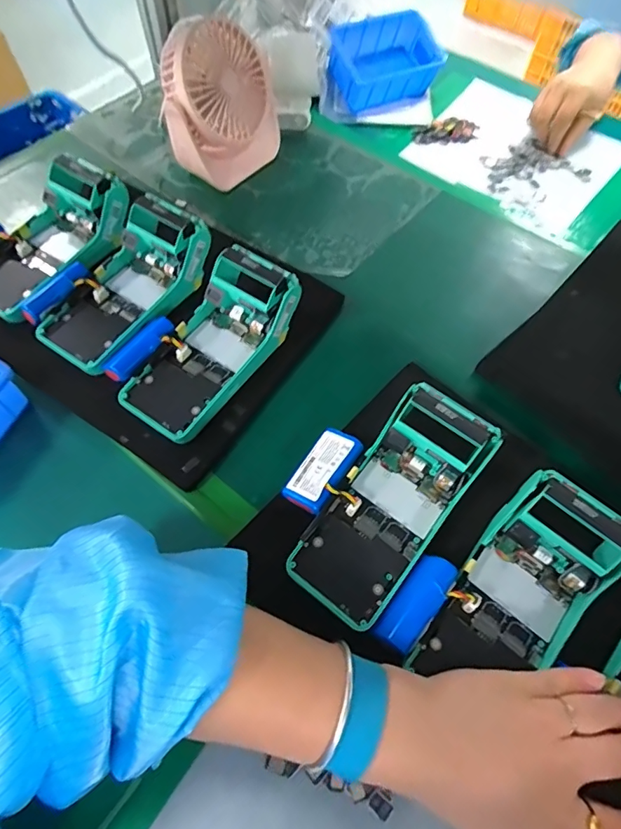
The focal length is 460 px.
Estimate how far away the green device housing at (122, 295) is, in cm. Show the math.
Edges: (192, 214), (74, 366)
Physical span ≈ 17.8 cm
Span in pixels = √((192 - 74)² + (366 - 214)²) = 192 px
Distance from the camera = focal length · physical span / span in pixels = 460 · 17.8 / 192 = 42.6 cm
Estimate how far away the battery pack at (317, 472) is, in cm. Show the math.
Edges: (347, 434), (297, 505)
Physical span ≈ 6.7 cm
Span in pixels = √((347 - 297)² + (505 - 434)²) = 87 px
Distance from the camera = focal length · physical span / span in pixels = 460 · 6.7 / 87 = 35.4 cm
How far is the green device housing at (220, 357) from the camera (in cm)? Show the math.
Edges: (275, 263), (153, 429)
Physical span ≈ 17.5 cm
Span in pixels = √((275 - 153)² + (429 - 263)²) = 206 px
Distance from the camera = focal length · physical span / span in pixels = 460 · 17.5 / 206 = 39.1 cm
